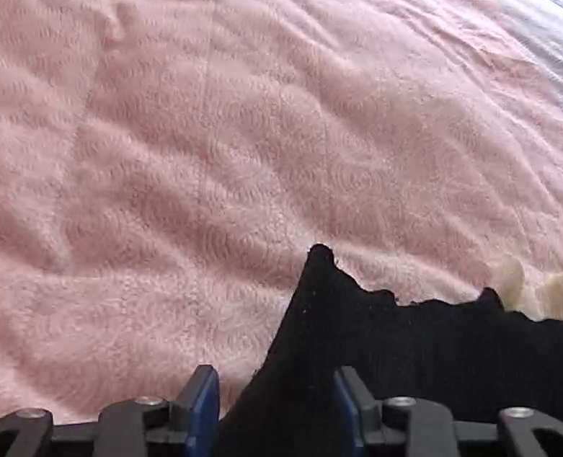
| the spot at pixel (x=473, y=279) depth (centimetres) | 28.8 |
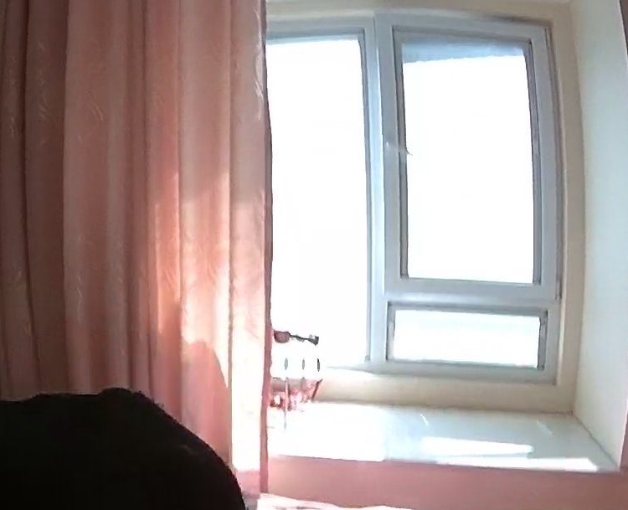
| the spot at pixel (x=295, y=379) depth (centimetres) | 242.9 |
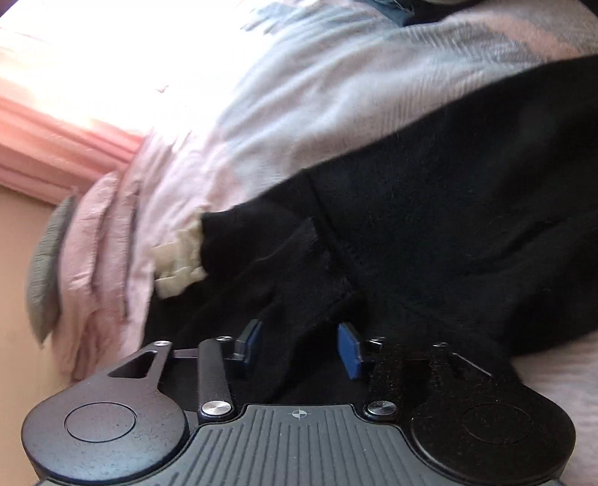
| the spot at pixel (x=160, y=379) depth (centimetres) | 6.5 |
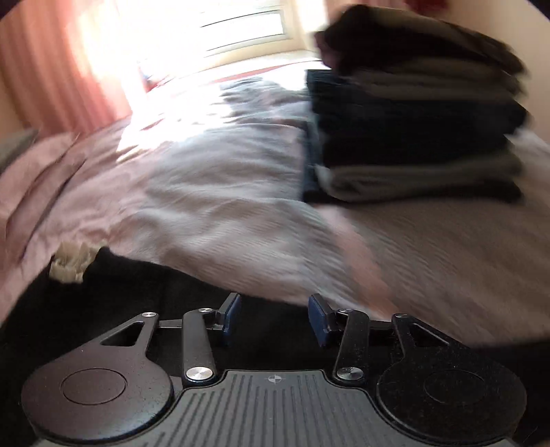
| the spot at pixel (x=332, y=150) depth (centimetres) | 24.0 |
